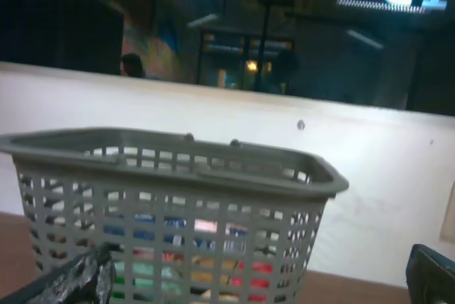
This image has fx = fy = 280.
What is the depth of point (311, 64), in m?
0.646
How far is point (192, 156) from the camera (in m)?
0.574
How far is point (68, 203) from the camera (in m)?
0.324
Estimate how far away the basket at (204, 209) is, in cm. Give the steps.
Real size ~ 35.1 cm
Edges: (30, 221), (319, 221)
Size in pixels = 319 - 30 = 289 px
Distance = focal length * real size / size in pixels = 280 * 35.1 / 289 = 34.0 cm
